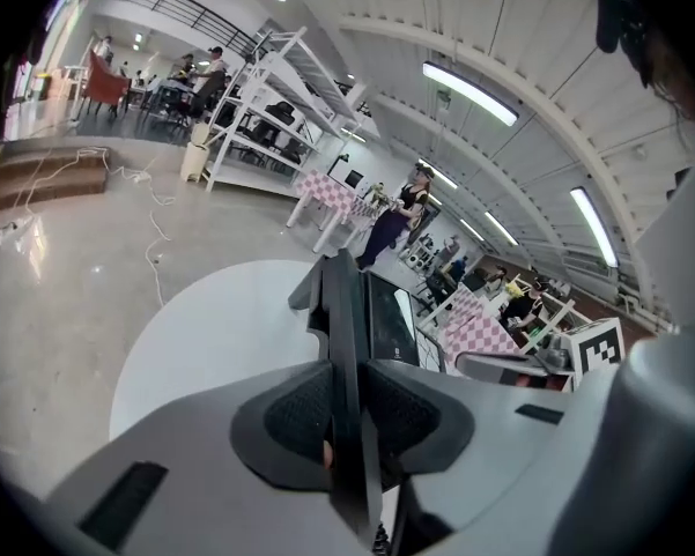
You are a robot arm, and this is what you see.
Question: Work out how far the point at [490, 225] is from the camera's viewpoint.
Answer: About 4.10 meters from the camera.

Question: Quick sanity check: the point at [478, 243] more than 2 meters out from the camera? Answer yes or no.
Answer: yes

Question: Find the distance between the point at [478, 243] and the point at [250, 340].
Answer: 5.88 meters or so.

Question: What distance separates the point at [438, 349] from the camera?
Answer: Estimated at 0.35 meters.

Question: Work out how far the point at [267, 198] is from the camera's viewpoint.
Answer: It's 2.37 meters away.

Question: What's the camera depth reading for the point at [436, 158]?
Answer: Maybe 3.82 meters.

